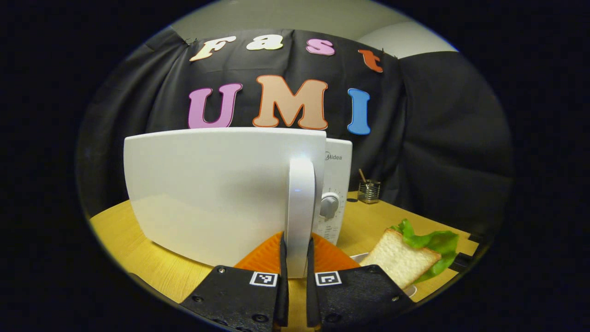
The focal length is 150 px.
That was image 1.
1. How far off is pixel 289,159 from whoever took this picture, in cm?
11.9
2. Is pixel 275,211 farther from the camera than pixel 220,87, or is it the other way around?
pixel 220,87
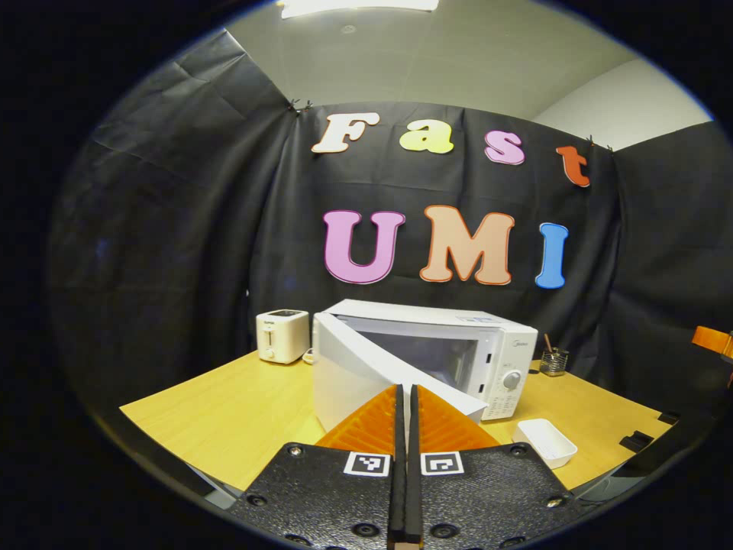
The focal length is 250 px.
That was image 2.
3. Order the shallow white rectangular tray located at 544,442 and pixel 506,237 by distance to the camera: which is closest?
shallow white rectangular tray located at 544,442
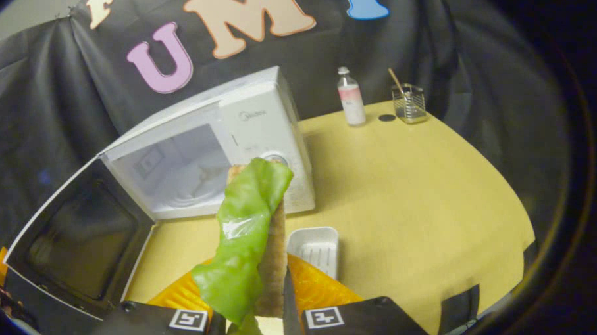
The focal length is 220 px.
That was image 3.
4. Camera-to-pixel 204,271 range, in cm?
7.6
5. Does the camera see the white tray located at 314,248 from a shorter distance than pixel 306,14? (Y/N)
Y.
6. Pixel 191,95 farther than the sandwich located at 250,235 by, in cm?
59.0
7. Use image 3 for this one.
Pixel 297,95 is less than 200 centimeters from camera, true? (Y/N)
Y.
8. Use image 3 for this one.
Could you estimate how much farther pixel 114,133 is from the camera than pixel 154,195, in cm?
32.5
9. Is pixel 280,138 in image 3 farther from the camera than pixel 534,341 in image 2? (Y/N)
N.
